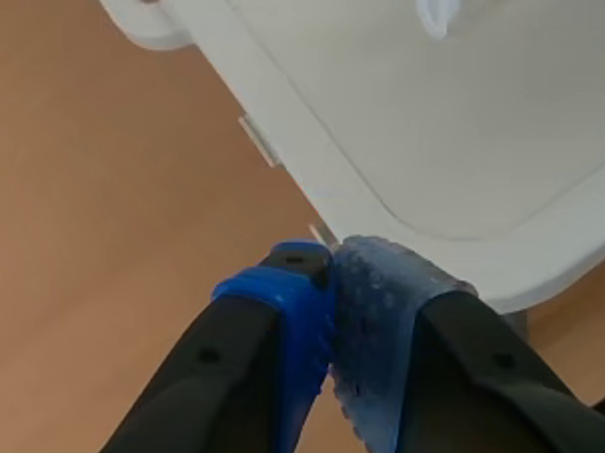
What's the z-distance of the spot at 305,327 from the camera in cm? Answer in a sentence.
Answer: The picture puts the spot at 305,327 at a depth of 10.5 centimeters.
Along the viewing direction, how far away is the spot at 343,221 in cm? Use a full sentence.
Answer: The distance from the camera to the spot at 343,221 comes out to 30.2 centimeters.
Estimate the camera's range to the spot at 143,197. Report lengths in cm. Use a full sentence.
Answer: The distance from the camera to the spot at 143,197 comes out to 59.1 centimeters.
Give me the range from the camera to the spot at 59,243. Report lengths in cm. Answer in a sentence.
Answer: The spot at 59,243 lies at roughly 60.3 centimeters from the camera.
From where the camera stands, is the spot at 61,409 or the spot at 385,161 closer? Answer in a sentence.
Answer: Of the spot at 385,161 and the spot at 61,409, the one nearer the lens is the spot at 385,161.
